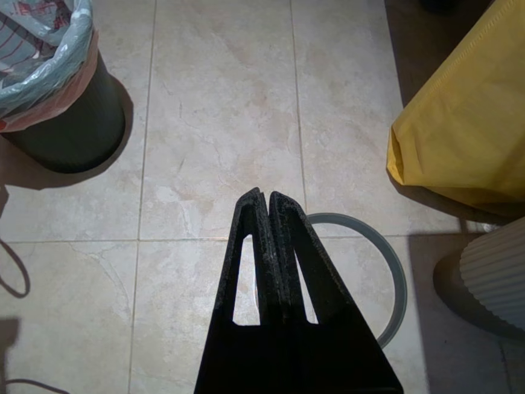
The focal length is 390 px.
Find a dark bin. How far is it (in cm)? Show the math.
Location: (72, 141)
Endpoints: (36, 161), (117, 94)
Span in pixels = sqrt((117 - 36)**2 + (161 - 94)**2) = 105 px
Real span ~ 18.5 cm
Depth = focal length * real span / span in pixels = 390 * 18.5 / 105 = 68.7 cm
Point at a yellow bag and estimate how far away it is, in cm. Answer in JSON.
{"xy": [507, 130], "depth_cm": 50.5}
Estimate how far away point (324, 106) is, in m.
0.775
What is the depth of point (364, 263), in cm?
68.3
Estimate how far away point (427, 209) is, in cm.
71.1
